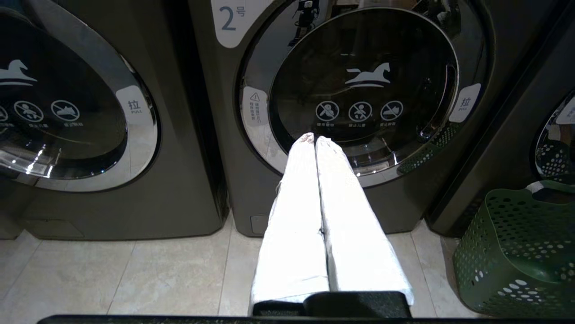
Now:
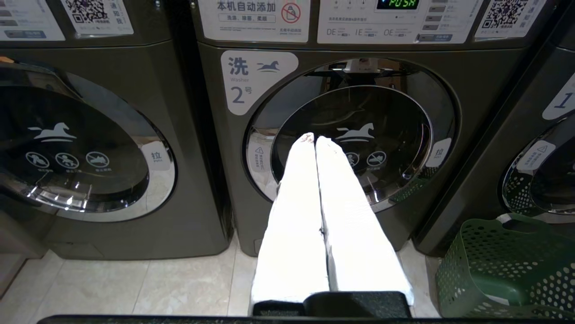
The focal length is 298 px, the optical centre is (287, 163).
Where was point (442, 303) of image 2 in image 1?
[462, 286]
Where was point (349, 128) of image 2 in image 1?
[361, 70]
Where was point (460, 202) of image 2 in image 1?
[484, 169]
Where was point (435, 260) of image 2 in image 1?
[452, 241]
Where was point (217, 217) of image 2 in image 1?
[209, 189]
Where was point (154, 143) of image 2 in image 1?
[131, 88]
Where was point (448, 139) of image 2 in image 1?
[477, 85]
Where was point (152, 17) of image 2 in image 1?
out of view
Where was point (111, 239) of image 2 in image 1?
[90, 215]
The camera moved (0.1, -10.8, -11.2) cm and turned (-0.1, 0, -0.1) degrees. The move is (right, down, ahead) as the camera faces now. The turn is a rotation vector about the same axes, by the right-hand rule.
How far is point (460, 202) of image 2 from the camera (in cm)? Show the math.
Same point in image 1: (484, 169)
Lens distortion: small
With the camera's turn undone = (484, 169) rotated by (0.1, 0, 0.1) degrees = (484, 169)
Shift in y = 169 - 202 = -33 px
Pixels from centre = 169 - 163 = 6 px
Depth = (focal length * move down - pixels from centre * move ahead) / shift = (298 * (-10.8) - 6 * (-11.2)) / (-33) = (-3218.4 - (-67.2)) / (-33) = -3151.2 / (-33) = 95.5 cm
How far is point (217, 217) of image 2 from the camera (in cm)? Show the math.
Same point in image 1: (209, 189)
Lens distortion: small
With the camera's turn undone = (209, 189) rotated by (0.1, 0, 0.1) degrees = (209, 188)
Shift in y = 188 - 217 = -29 px
Pixels from centre = 188 - 163 = 25 px
Depth = (focal length * move down - pixels from centre * move ahead) / shift = (298 * (-10.8) - 25 * (-11.2)) / (-29) = (-3218.4 - (-280)) / (-29) = -2938.4 / (-29) = 101.3 cm
